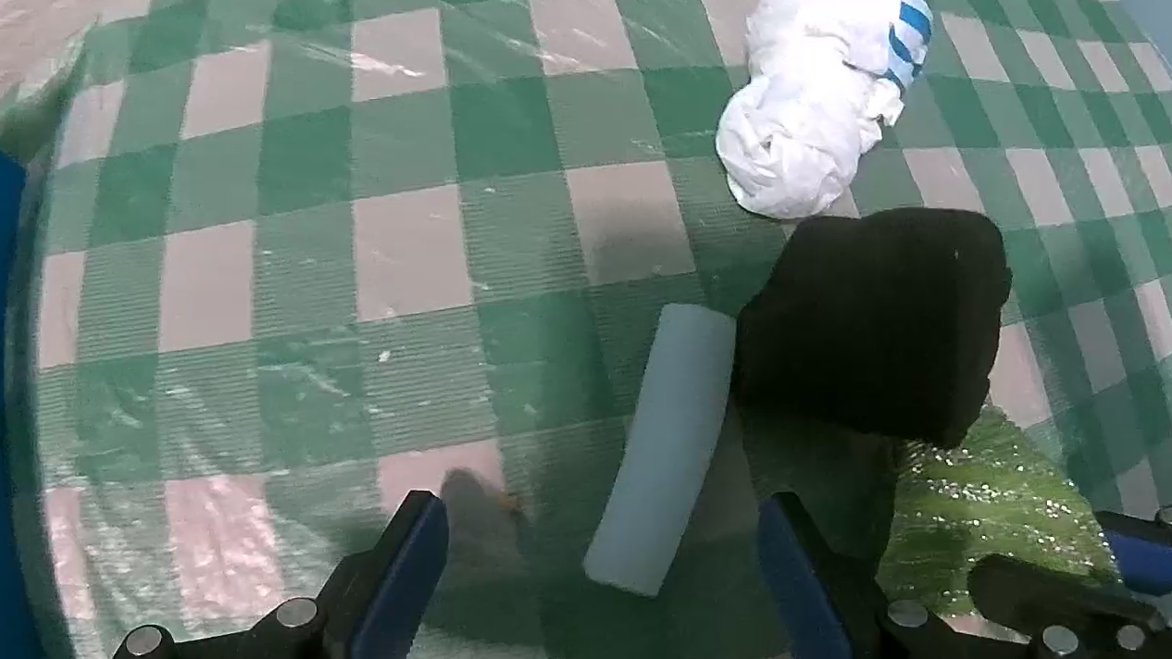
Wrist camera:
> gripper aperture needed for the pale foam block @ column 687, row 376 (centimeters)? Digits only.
2.0
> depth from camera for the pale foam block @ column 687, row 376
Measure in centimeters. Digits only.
13.3
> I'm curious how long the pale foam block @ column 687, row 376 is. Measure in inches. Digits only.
2.7
